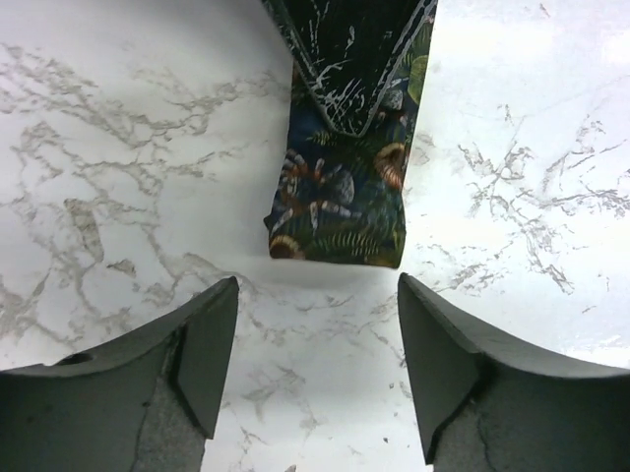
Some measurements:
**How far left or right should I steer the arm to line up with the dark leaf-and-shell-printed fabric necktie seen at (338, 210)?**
Right: 8 mm.

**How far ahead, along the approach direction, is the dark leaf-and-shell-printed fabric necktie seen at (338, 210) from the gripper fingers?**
20 mm.

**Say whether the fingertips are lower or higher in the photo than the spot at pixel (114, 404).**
Higher.

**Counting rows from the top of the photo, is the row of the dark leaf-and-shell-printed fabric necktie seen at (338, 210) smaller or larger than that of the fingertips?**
Smaller.

